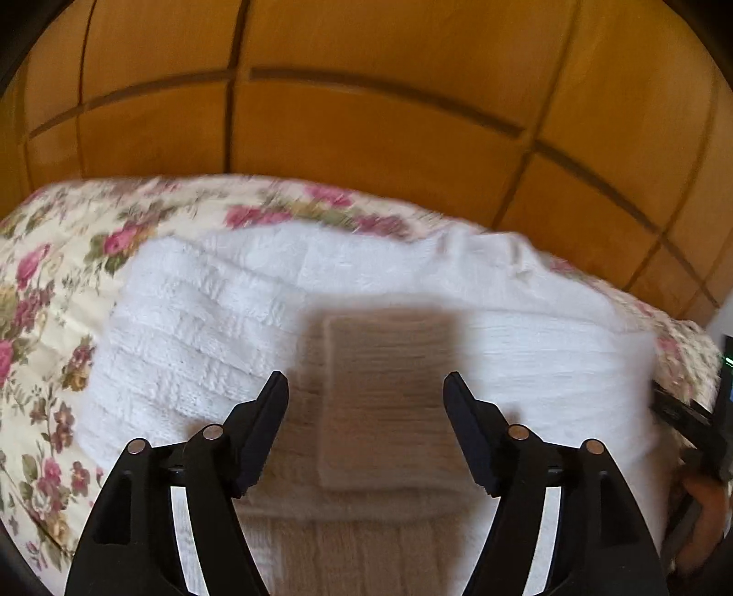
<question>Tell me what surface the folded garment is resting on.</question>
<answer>It is resting on a cream floral-patterned fabric.</answer>
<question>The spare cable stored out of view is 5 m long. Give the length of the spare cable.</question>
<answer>The spare cable is 5 m long.</answer>
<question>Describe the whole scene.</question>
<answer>A folded white knit garment lies on a cream fabric printed with pink flowers and green leaves. Behind it is a brown panelled surface with dark seams. Two black gripper jaws reach in from the bottom, and part of a hand and another black device show at the right edge.</answer>
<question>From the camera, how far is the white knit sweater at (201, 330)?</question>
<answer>roughly 4.7 in</answer>
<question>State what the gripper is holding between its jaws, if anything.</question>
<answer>Nothing clearly held; jaws are open.</answer>
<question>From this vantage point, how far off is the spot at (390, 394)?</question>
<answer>roughly 5.0 in</answer>
